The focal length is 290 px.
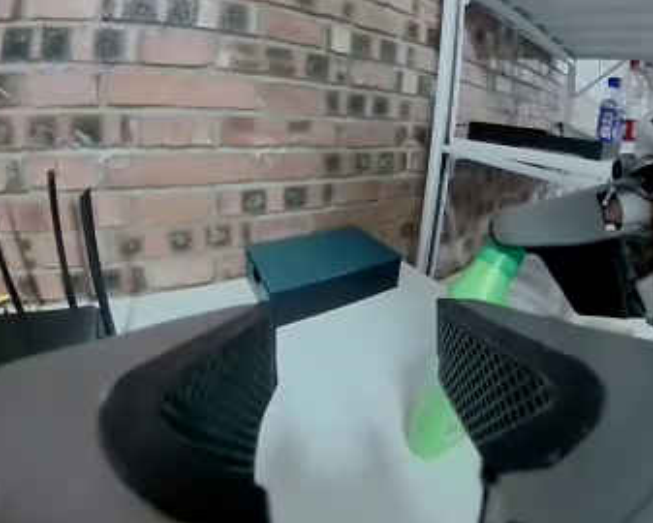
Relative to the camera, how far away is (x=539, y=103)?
0.89 meters

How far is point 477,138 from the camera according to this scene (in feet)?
1.89

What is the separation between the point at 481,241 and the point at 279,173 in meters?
0.82

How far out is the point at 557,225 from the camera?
0.486 ft

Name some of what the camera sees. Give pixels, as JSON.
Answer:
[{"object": "bottle", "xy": [431, 427]}]

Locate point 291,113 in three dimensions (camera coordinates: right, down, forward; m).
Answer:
(-0.067, -0.253, 0.465)

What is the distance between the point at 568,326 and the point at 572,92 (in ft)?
5.32

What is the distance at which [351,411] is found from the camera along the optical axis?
34.2 cm

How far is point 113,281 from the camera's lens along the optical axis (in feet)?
1.50

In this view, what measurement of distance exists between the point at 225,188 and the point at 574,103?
1.58m

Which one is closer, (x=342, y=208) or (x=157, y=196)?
(x=157, y=196)

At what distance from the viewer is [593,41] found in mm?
594

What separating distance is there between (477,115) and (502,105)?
164 mm

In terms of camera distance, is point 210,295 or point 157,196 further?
point 210,295

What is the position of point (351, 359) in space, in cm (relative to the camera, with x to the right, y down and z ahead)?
(3.2, 13.4, 41.2)

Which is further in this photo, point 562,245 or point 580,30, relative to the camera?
point 580,30

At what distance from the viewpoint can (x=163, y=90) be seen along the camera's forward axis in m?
0.36

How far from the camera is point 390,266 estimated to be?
0.53 meters
